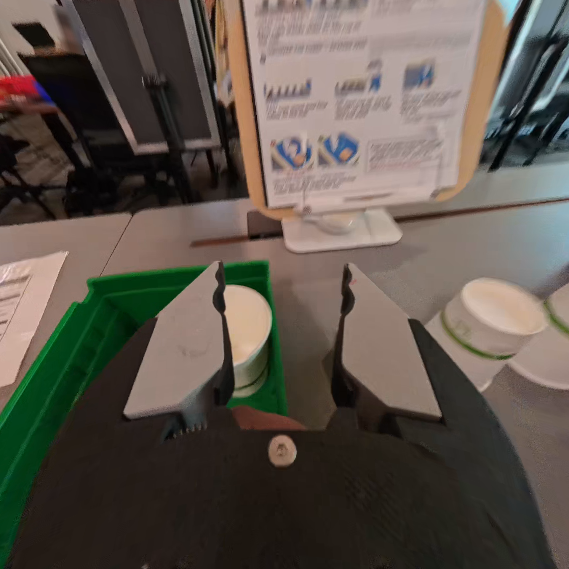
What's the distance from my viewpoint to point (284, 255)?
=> The depth is 44.7 cm.
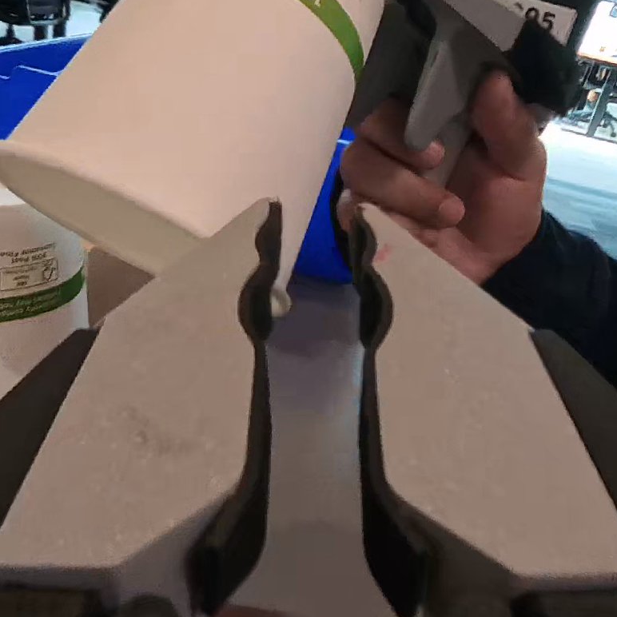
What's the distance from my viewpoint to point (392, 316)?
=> The depth is 9.8 cm.
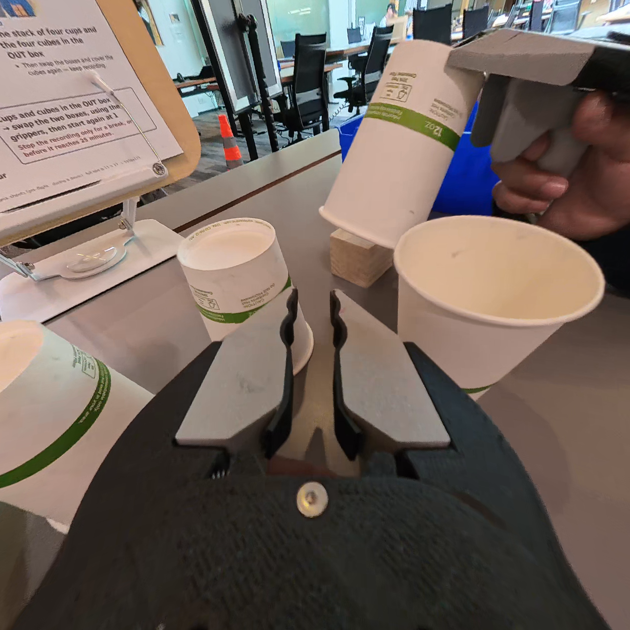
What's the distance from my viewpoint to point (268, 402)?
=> The depth is 7.2 cm.
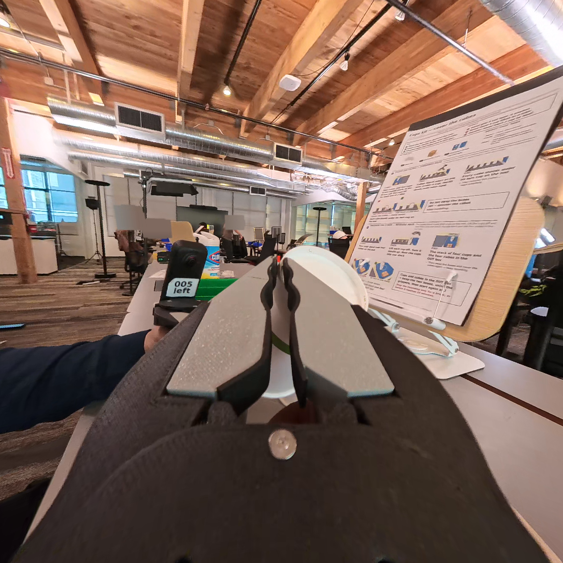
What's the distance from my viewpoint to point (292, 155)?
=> The depth is 499.0 cm.
